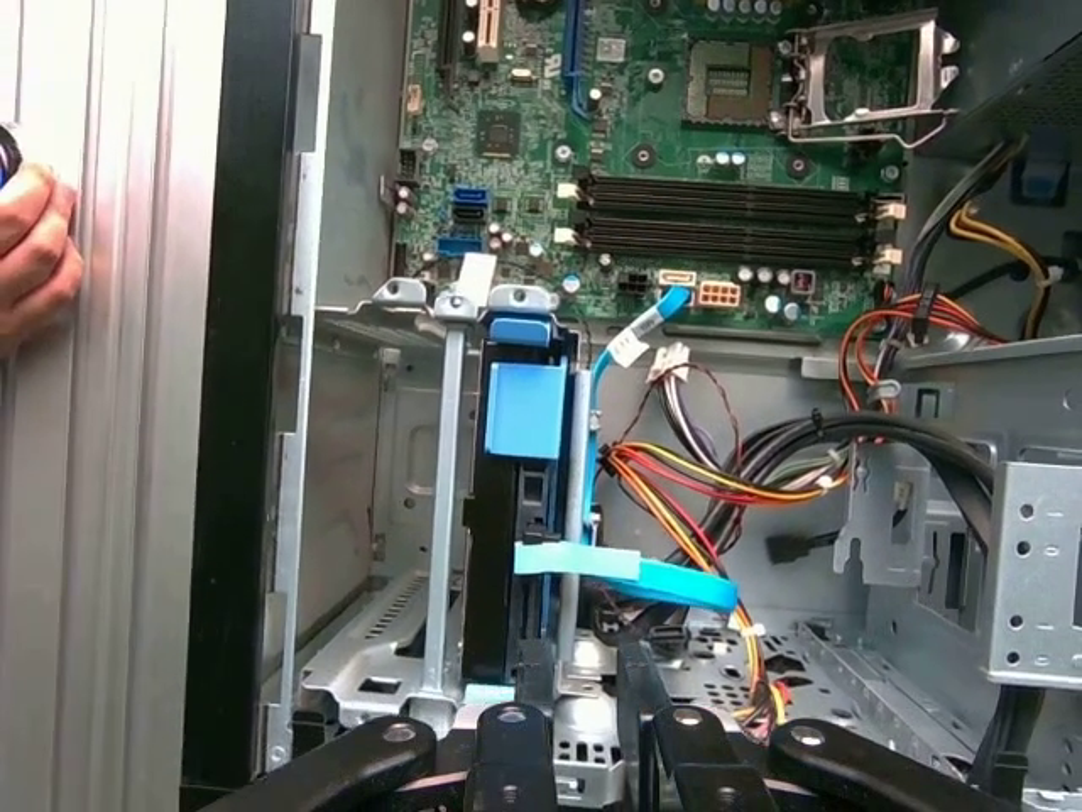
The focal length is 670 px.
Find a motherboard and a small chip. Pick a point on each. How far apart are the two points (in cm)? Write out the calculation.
Motherboard: pixel (602, 144), depth ≈ 32.3 cm
Small chip: pixel (497, 126), depth ≈ 32.4 cm
Offset in the image plane ≈ 5.2 cm
Depth offset = 32.4 - 32.3 = 0.1 cm
Total distance = √(offset in the image plane² + depth offset²) = √(5.2² + 0.1²) = 5.2 cm
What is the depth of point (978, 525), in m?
0.219
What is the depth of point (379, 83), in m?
0.297
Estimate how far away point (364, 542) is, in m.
0.319
